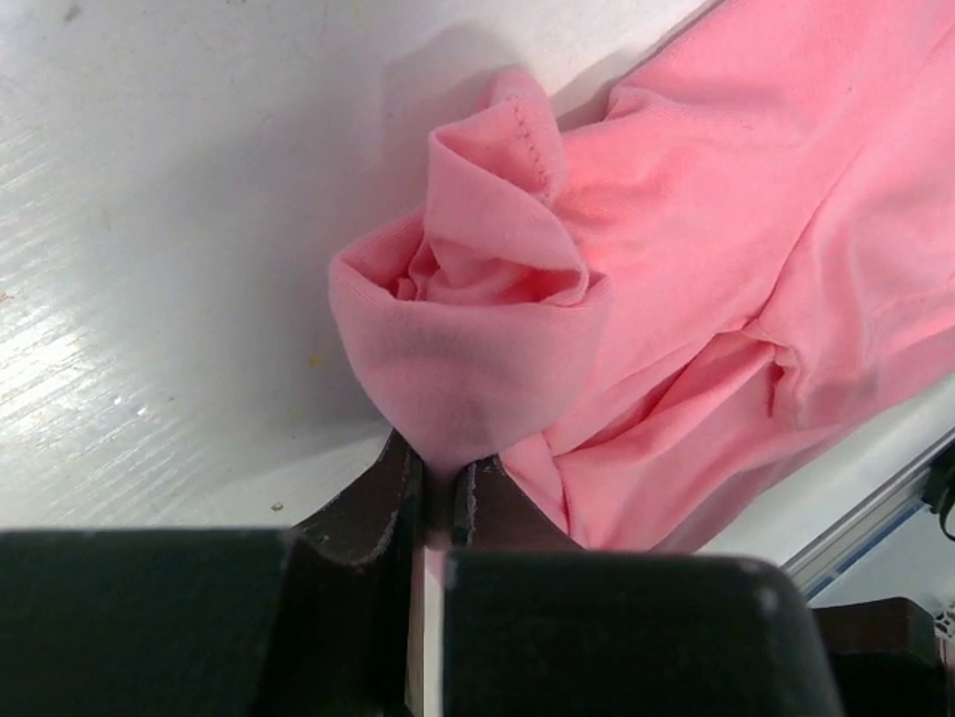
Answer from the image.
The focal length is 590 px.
measured fingertip distance to the pink t-shirt at (716,224): 3.5 inches
